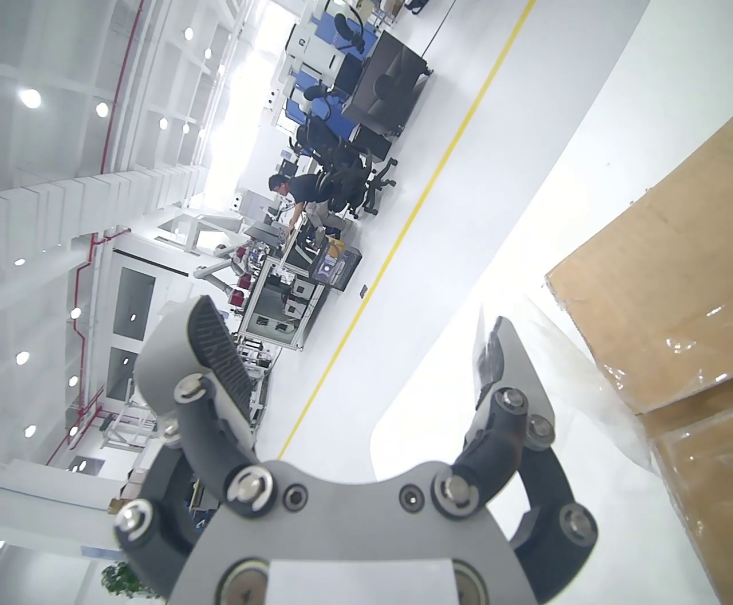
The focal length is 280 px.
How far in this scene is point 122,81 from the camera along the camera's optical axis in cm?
482.7

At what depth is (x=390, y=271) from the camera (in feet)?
7.371

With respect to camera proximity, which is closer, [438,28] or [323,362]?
[323,362]

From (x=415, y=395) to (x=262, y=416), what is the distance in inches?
190.06

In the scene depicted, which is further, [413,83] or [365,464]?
[413,83]

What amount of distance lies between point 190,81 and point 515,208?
27.993 ft

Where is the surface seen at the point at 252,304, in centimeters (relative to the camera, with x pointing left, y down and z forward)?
(136.0, -2.6, 354.3)

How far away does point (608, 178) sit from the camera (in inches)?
13.51

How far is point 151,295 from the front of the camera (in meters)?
7.574

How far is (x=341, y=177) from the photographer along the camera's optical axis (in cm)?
284.3

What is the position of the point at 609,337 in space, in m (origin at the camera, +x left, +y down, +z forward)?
(-0.160, 0.019, 0.165)

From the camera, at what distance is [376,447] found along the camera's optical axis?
61.8 cm

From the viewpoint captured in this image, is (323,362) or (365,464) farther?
(323,362)

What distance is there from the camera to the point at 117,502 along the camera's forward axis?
4605 millimetres

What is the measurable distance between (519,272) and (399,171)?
2.804 metres

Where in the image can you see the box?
(659, 276)

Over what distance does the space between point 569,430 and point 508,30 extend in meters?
2.826

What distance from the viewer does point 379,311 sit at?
219.6 cm
